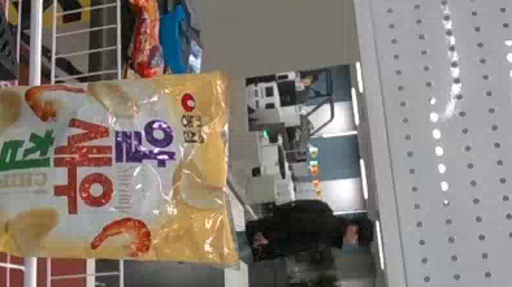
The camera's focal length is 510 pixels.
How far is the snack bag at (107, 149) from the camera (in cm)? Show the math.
Actual size ≈ 15.5 cm
Edges: (107, 82), (107, 257)
Size in the image = 257 - 82 = 175 px
Distance from the camera = focal length · actual size / size in the image = 510 · 15.5 / 175 = 45.2 cm
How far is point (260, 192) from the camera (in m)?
7.410
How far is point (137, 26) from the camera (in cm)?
137.4
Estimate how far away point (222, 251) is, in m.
0.453
